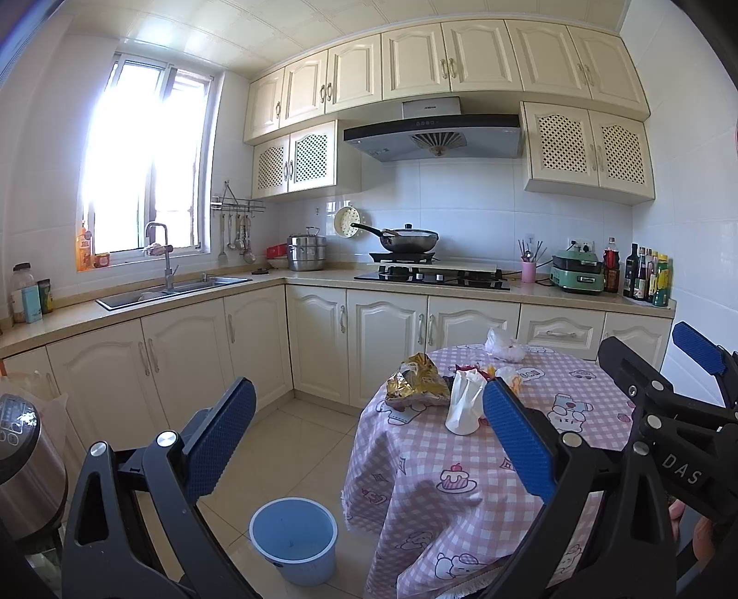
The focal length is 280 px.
[request] depth of the point at 347,370
(1) 1.5 meters (2) 0.8 meters
[reply] 1
[request] Let me know whether the point at 201,100 is farther from the camera than 0.65 meters.
(1) Yes (2) No
[reply] 1
[request] Based on this photo, what's the distance between the point at 347,370 and the point at 201,100?
(1) 1.0 meters (2) 4.6 meters (3) 0.5 meters (4) 2.1 meters
[reply] 4
